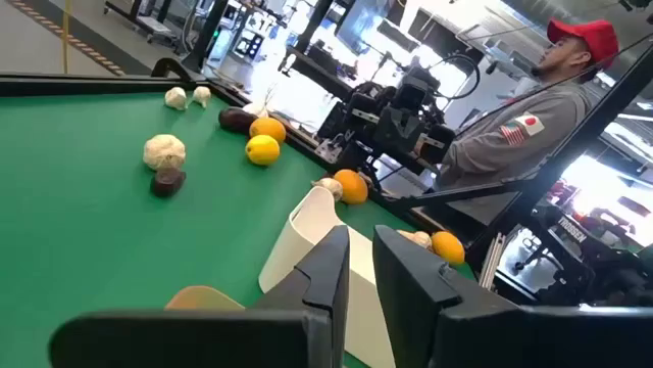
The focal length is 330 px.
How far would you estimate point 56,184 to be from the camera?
290 mm

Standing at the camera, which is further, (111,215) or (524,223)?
(524,223)

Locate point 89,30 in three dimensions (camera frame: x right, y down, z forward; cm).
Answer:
(-235.8, -154.0, 321.3)

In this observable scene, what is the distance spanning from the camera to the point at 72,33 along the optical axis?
293.1 cm

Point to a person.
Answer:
[531,123]

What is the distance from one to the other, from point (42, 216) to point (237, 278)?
0.164 m

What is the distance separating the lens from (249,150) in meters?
0.548

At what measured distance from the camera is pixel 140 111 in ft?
1.584

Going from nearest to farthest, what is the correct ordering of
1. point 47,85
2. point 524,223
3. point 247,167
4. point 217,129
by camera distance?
point 47,85, point 247,167, point 217,129, point 524,223

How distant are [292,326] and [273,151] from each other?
1.775ft

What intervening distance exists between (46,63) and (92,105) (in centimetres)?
252.0

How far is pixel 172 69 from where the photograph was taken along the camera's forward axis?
2.182 ft

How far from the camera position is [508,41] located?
3775 mm

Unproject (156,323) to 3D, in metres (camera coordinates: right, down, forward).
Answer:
(-0.018, 0.014, 0.034)

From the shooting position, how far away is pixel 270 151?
1.827 feet

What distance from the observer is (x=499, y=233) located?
2.472ft

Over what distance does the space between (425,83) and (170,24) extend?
200.19 inches

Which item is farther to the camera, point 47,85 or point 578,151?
point 578,151
